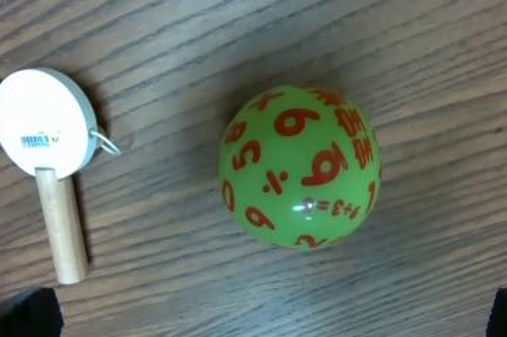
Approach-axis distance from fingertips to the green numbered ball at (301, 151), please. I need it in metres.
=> About 0.067m.
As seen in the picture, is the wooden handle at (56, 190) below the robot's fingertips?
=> No.
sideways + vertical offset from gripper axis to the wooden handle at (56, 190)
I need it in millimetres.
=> 97mm to the left; 32mm down.
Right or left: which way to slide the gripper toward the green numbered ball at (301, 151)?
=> Right.
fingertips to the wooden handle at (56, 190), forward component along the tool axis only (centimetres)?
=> About 10.7cm.
